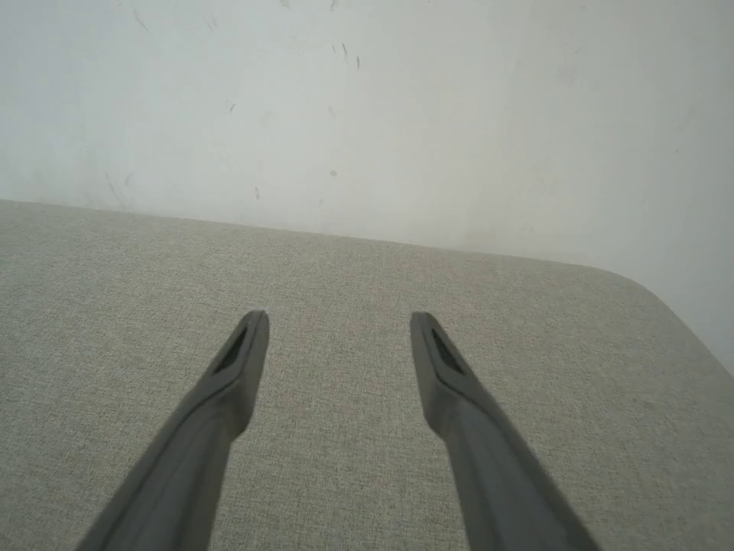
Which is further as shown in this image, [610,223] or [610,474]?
[610,223]

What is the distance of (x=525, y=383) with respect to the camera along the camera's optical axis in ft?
1.00

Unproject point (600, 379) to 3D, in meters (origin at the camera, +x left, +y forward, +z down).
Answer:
(-0.193, 0.324, 0.086)

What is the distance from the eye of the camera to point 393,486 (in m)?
0.23

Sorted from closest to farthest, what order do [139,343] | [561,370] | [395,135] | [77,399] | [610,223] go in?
[77,399], [139,343], [561,370], [395,135], [610,223]

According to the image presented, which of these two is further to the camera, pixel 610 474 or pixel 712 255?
pixel 712 255

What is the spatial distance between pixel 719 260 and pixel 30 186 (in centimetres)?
116.6

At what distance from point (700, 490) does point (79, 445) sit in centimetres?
40.1

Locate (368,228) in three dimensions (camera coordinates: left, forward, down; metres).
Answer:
(-0.002, 0.622, -0.077)

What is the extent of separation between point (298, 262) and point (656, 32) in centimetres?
49.1

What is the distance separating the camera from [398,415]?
26.5 centimetres

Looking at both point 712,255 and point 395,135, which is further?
point 712,255

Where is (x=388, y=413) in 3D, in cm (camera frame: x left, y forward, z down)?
(-1.5, 26.5, 9.6)

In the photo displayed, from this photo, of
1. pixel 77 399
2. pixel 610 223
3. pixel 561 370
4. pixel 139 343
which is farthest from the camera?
pixel 610 223

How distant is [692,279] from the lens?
0.62 meters

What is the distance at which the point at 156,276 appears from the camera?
14.05 inches

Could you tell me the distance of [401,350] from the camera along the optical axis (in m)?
0.32

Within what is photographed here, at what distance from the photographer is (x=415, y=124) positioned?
1.718ft

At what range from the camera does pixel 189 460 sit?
64mm

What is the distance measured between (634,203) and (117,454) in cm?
67.2

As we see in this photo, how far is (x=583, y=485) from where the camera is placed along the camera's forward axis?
0.24 metres

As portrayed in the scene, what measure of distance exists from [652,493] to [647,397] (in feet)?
0.30

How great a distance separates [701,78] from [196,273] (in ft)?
2.07
